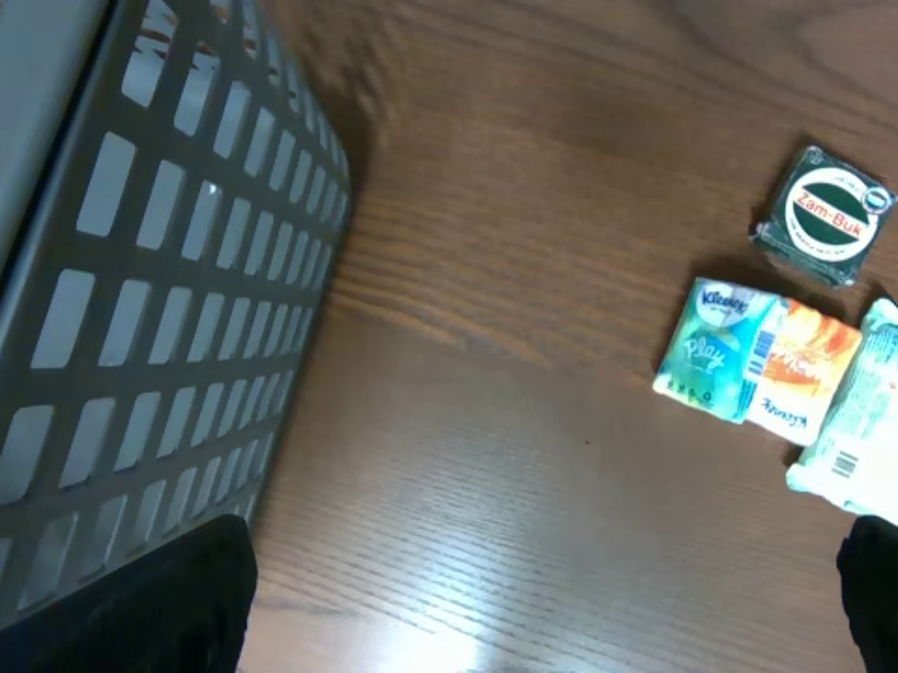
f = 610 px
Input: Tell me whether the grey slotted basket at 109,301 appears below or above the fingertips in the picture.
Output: Above.
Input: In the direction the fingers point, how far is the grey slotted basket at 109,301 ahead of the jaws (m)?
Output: ~0.087 meters.
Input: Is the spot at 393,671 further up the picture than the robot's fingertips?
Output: No.
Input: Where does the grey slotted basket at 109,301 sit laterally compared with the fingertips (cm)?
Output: Left 12.2 centimeters.
